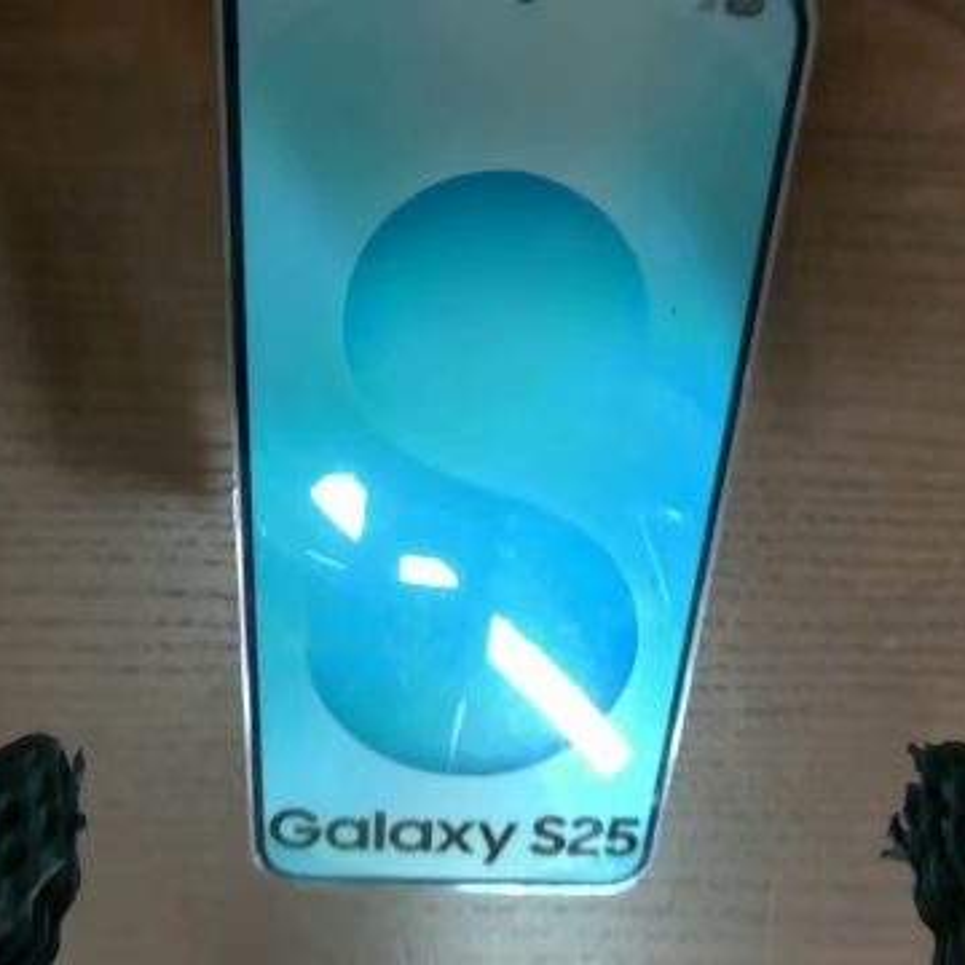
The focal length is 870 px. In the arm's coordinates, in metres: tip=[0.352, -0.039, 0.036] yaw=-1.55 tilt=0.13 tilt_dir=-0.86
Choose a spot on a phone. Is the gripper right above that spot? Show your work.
Phone: at (510, 156)
Going straight down, the gripper lands at: (458, 615)
Error right in the image ~ 0.007 m
Error up in the image ~ 0.064 m
Image right, in the arm's axes = (cos(yaw), sin(yaw)) = (cos(-1.55), sin(-1.55)) = (0.021, -1.000)
Image up, in the arm's axes = (-sin(yaw), cos(yaw)) = (1.000, 0.021)
Move = error right * image right + error up * image up = 0.007 * (0.021, -1.000) + 0.064 * (1.000, 0.021) = (0.064, -0.006) m
Goal = tip + move = (0.352, -0.039) + (0.064, -0.006) = (0.416, -0.045) m
Length of the move = sqrt(0.064**2 + (-0.006)**2) = 0.064 m
Lined up (within 0.02 m)? 0.064 >= 0.02, so no
